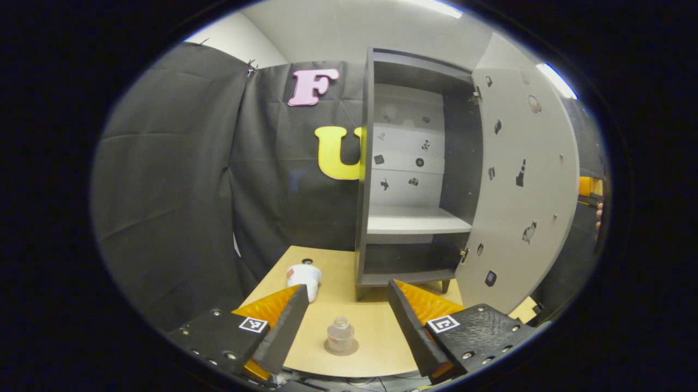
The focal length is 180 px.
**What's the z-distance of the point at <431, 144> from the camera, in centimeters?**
67.4 centimeters

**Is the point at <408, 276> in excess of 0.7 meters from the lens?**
no

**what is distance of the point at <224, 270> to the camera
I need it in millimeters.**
740 millimeters

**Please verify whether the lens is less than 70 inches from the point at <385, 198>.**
yes

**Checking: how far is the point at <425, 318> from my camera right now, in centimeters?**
7.8 centimeters

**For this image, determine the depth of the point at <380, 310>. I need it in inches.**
19.5 inches

